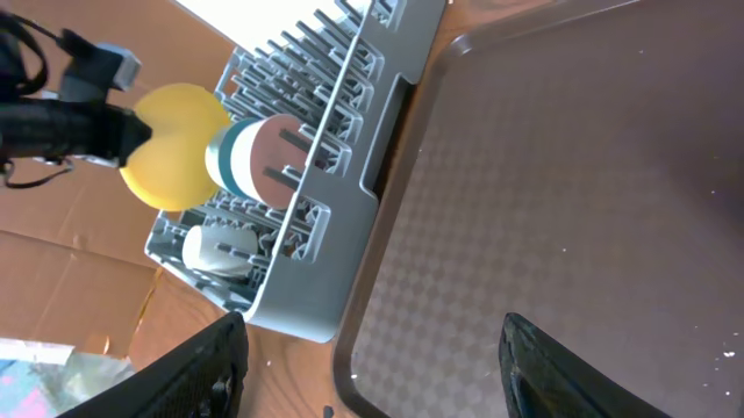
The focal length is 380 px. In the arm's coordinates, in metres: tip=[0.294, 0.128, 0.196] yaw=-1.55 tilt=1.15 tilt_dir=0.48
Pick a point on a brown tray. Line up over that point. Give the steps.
Brown tray: at (562, 216)
Spot straight below the gripper: (614, 394)
Offset right in the image ~ -0.001 m
Offset up in the image ~ 0.119 m
Image right, in the arm's axes = (cos(yaw), sin(yaw)) = (cos(-1.55), sin(-1.55)) = (0.021, -1.000)
Image up, in the arm's axes = (-sin(yaw), cos(yaw)) = (1.000, 0.021)
Move = offset right * image right + offset up * image up = -0.001 * (0.021, -1.000) + 0.119 * (1.000, 0.021) = (0.119, 0.003) m
New position = tip + move = (0.294, 0.128) + (0.119, 0.003) = (0.413, 0.131) m
Length of the move = sqrt(0.119**2 + 0.003**2) = 0.119 m
Lined up already (within 0.02 m)? 0.119 >= 0.02, so no
